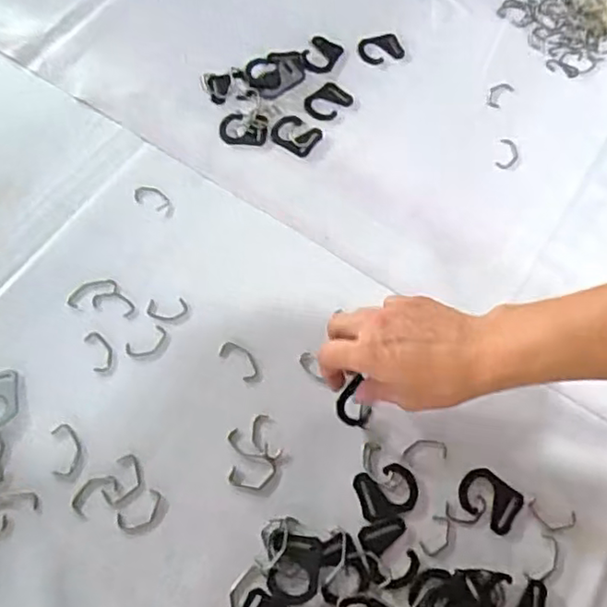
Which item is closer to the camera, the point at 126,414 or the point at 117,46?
the point at 126,414

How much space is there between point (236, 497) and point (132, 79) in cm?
40.9

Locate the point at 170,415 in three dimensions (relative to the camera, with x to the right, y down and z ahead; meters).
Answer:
(-0.100, 0.084, 0.468)

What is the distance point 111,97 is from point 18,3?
167 millimetres

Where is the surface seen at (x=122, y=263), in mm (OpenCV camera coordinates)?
(-152, -34, 524)

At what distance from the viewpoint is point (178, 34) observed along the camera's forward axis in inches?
24.69

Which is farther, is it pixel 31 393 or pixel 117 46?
pixel 117 46

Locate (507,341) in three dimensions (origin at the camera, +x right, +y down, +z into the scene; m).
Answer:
(0.115, 0.022, 0.353)

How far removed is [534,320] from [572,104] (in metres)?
0.362

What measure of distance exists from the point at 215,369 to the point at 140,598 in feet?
0.542

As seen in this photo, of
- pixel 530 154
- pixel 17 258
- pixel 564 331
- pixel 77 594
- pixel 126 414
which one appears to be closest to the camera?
pixel 564 331

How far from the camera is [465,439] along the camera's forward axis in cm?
47.0

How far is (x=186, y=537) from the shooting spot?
43.3cm

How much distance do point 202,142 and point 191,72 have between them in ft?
0.293

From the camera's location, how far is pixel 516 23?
0.661m

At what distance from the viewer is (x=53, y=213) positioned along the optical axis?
21.26 inches

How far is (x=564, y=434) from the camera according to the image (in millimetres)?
476

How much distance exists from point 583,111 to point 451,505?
40.6 cm

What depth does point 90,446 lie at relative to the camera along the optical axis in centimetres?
45.5

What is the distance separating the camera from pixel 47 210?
1.774 ft

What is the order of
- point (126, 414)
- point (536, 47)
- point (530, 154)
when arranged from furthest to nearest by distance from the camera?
point (536, 47), point (530, 154), point (126, 414)

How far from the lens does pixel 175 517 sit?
437 millimetres

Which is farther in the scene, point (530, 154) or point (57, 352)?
point (530, 154)
